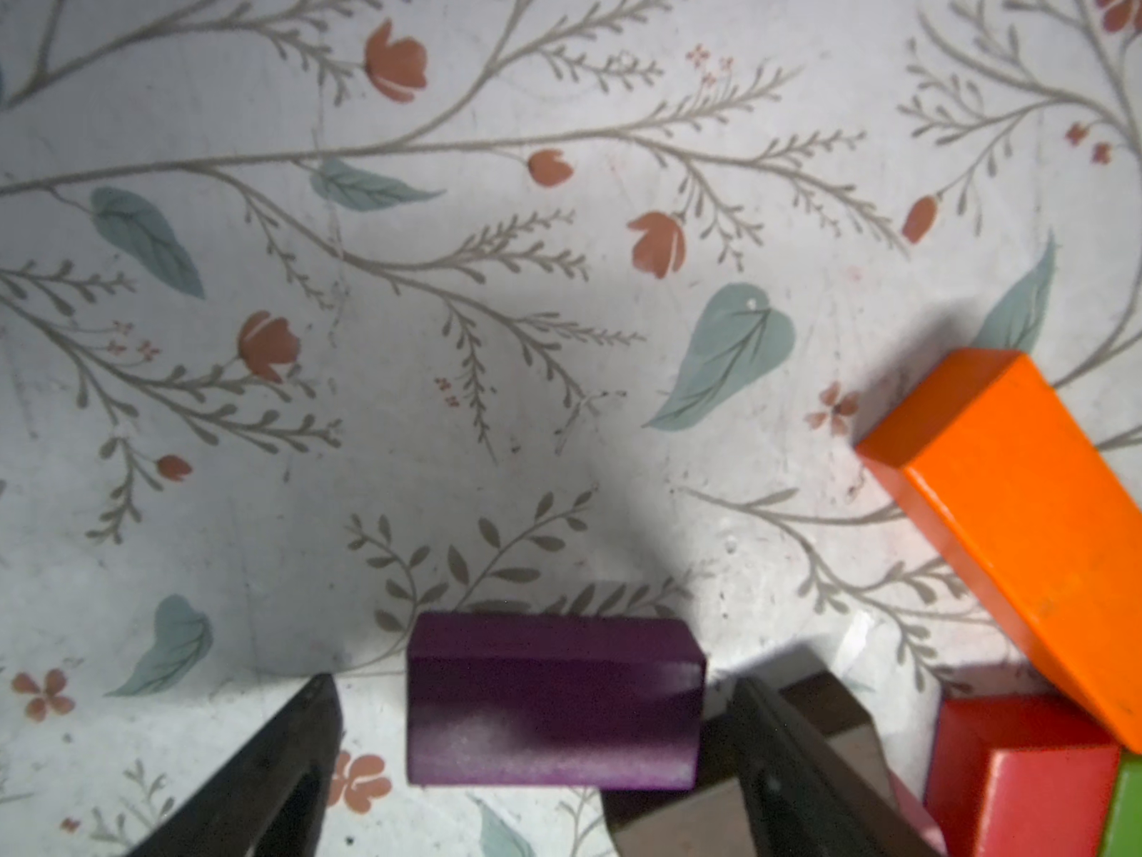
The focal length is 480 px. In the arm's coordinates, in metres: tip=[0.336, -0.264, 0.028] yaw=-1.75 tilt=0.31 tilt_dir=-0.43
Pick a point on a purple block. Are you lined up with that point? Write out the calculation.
Purple block: pixel (551, 703)
Going straight down, the gripper lands at: (538, 701)
Offset right in the picture: about 0.002 m
Offset up in the picture: about 0.000 m
Picture right, in the arm's axes = (cos(yaw), sin(yaw)) = (cos(-1.75), sin(-1.75)) = (-0.178, -0.984)
Picture up, in the arm's axes = (-sin(yaw), cos(yaw)) = (0.984, -0.178)
Move = offset right * picture right + offset up * picture up = 0.002 * (-0.178, -0.984) + 0.000 * (0.984, -0.178) = (0.000, -0.002) m
Goal = tip + move = (0.336, -0.264) + (0.000, -0.002) = (0.336, -0.266) m
Length of the move = sqrt(0.000^2 + (-0.002)^2) = 0.002 m
Lined up (within 0.02 m)? 0.002 < 0.02, so yes
